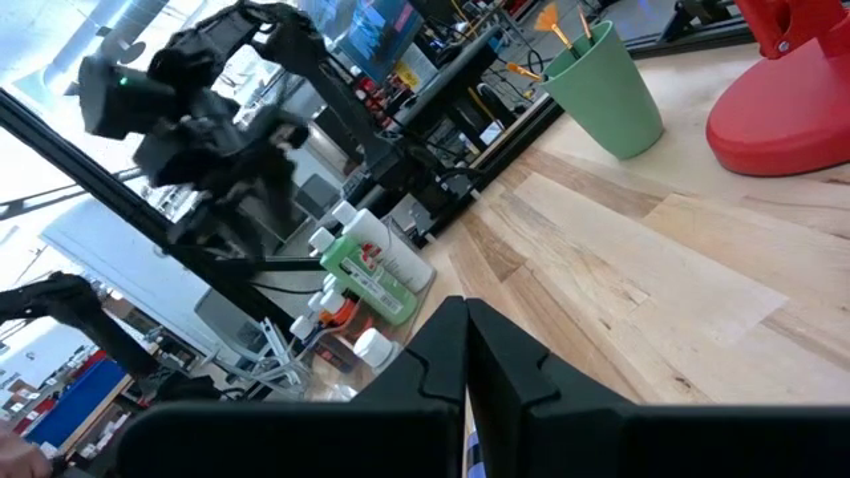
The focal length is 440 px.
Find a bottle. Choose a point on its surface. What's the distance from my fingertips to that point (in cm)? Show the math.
Where the fingertips would meet: pixel (469, 315), depth ~ 10.9 cm
Bottle: pixel (369, 233), depth ~ 60.0 cm
Forward = object depth - fingertip depth = 60.0 - 10.9 = 49.1 cm
Right of the fingertips ~ -8.9 cm
Down from the fingertips ~ -3.1 cm
Straight-line distance = sqrt(forward**2 + right**2 + down**2) = sqrt(49.1**2 + (-8.9)**2 + (-3.1)**2) = 50.0 cm
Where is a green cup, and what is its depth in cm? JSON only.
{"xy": [594, 85], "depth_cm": 41.0}
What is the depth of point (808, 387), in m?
0.20
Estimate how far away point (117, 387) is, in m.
2.83
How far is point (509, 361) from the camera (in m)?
0.07
